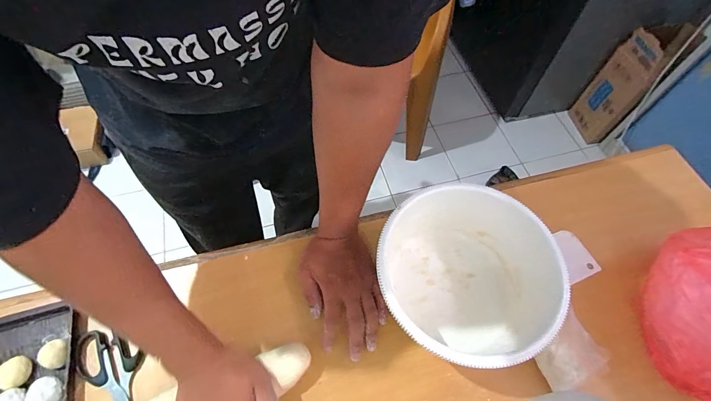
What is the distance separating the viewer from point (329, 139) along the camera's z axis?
36.5 cm

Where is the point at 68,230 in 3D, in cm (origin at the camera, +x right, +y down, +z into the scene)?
(-26.7, 2.8, 31.6)

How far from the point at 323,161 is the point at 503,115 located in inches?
60.54

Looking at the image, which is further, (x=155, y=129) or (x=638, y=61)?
(x=638, y=61)

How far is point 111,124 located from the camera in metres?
0.524

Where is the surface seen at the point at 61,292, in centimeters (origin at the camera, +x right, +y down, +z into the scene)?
(-27.3, 8.5, 31.5)

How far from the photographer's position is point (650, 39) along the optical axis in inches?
50.87

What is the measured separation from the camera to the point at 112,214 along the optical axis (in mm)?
347

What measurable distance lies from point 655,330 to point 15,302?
86.1cm

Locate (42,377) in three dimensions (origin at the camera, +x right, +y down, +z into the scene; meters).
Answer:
(-0.385, 0.217, 0.417)

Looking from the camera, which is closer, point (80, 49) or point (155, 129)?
point (80, 49)

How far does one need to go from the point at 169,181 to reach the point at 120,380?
31.9cm

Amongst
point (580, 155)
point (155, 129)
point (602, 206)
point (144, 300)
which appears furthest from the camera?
point (580, 155)

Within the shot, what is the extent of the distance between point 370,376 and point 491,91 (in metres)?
1.647

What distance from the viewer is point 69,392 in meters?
0.415

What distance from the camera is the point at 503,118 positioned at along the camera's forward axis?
1634 mm

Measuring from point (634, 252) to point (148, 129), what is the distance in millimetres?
767

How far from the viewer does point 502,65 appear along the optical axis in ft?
5.485

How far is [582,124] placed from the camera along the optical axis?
63.32 inches

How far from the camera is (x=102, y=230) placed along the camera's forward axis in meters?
0.338

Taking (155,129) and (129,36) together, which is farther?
(155,129)

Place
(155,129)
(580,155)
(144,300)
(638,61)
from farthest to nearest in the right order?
(580,155) → (638,61) → (155,129) → (144,300)

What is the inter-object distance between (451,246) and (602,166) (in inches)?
13.43
